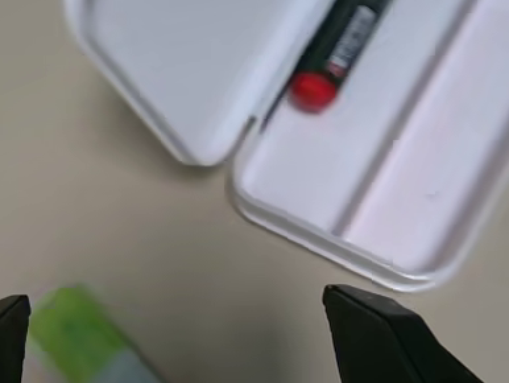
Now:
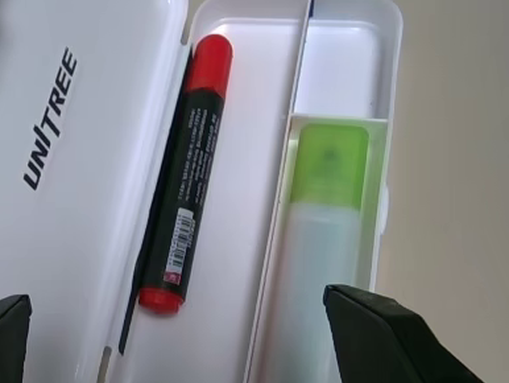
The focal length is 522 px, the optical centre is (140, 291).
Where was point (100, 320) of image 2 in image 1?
[254, 91]
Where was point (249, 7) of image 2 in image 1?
out of view
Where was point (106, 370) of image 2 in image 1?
[245, 138]
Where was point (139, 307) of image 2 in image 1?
[290, 93]
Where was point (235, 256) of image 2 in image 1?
[398, 70]
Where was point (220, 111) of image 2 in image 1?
out of view
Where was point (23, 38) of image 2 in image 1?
out of view
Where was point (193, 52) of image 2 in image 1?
out of view
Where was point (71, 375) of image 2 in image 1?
[215, 130]
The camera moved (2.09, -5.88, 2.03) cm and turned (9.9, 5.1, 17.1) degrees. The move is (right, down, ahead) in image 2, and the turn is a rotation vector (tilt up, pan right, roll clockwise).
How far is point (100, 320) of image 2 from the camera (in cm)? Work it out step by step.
Same point in image 1: (254, 91)
Lens distortion: small
Without the rotation = (254, 91) rotated by (-9.9, -5.1, -17.1) degrees = (155, 173)
Parallax in y = 173 - 320 = -147 px
Pixels from centre = 173 - 291 = -118 px
Depth = (focal length * move down - pixels from centre * move ahead) / parallax = (522 * (-5.88) - (-118) * 2.03) / (-147) = (-3069.36 - (-239.54)) / (-147) = -2829.82 / (-147) = 19.3 cm
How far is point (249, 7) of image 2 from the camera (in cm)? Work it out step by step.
Same point in image 1: out of view, so can't triangulate
Depth by eye: about 22.9 cm
